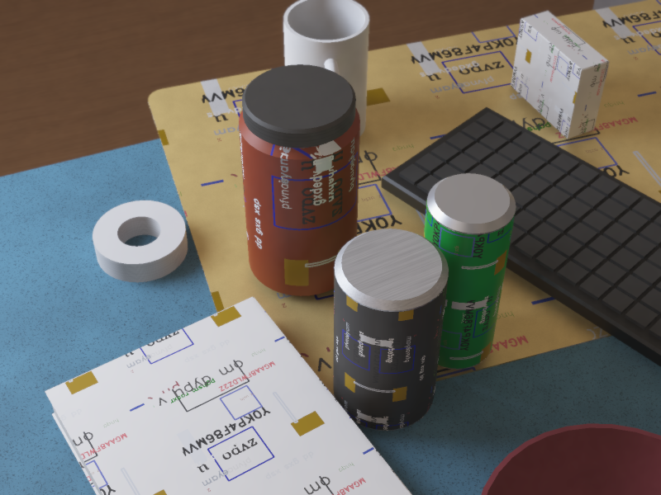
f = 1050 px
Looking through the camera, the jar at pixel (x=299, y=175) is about 664 millimetres away.
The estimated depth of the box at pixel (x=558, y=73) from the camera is 859 millimetres.
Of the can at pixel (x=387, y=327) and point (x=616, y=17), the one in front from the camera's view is the can at pixel (x=387, y=327).
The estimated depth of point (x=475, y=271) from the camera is 633 millimetres.
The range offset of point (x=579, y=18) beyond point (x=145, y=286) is 251 millimetres.
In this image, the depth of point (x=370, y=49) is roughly 2553 millimetres.
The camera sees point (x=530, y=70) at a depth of 894 millimetres.
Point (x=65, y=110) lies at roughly 2377 millimetres from the camera.
